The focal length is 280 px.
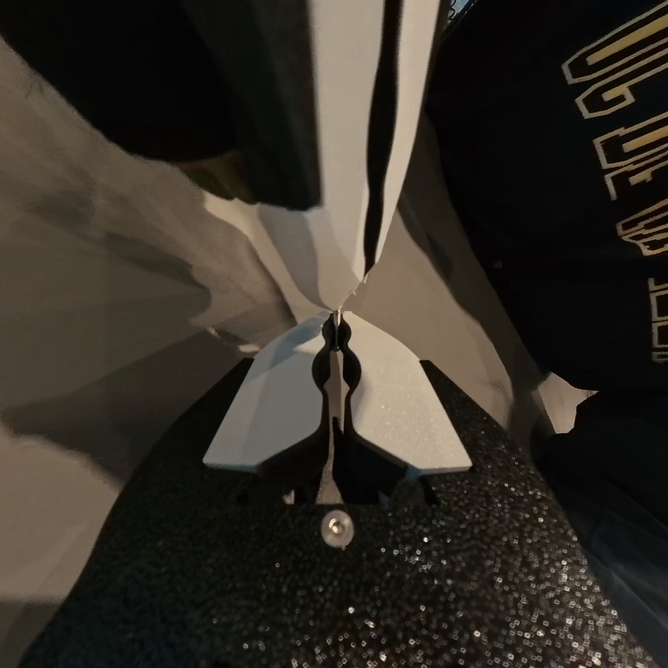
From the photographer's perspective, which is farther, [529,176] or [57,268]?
[529,176]

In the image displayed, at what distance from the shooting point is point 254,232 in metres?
0.145

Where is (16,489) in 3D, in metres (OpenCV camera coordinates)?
(-0.088, 0.043, 0.078)

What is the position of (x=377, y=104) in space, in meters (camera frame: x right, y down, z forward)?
(0.010, -0.054, 0.066)

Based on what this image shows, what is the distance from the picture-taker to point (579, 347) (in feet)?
0.827

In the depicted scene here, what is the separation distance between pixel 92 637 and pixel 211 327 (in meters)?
0.095

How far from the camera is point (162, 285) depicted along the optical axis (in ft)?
0.371

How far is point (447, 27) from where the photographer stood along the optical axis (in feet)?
0.890

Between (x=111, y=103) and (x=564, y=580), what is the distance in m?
0.106

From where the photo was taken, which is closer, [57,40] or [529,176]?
[57,40]

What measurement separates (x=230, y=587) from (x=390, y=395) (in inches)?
2.17

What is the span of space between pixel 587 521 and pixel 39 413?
0.877 ft

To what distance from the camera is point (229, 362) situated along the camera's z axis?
12.0 cm

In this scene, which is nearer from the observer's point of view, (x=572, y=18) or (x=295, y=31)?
(x=295, y=31)

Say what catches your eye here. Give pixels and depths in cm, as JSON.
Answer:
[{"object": "screw", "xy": [336, 325], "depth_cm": 12.0}]

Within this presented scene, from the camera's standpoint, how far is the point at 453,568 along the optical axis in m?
0.045

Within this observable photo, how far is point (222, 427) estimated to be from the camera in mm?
72

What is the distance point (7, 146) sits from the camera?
96 mm
